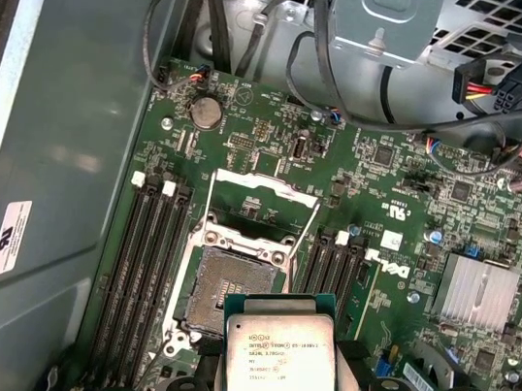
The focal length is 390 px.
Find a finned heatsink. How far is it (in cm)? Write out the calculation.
Pixel: (474, 292)
Edges: (441, 284), (511, 303)
Size in pixels = √((511 − 441)² + (303 − 284)²) = 73 px
Actual size ≈ 4.6 cm
Distance from the camera = focal length × actual size ÷ size in pixels = 390 × 4.6 ÷ 73 = 24.6 cm
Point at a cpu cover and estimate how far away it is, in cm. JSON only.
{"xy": [277, 186], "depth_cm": 25.9}
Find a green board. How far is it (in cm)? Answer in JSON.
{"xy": [348, 161], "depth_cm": 26.0}
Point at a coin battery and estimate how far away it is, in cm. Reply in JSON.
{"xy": [205, 111], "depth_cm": 25.5}
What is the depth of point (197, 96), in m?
0.26
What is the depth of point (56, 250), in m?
0.20
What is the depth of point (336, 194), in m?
0.26
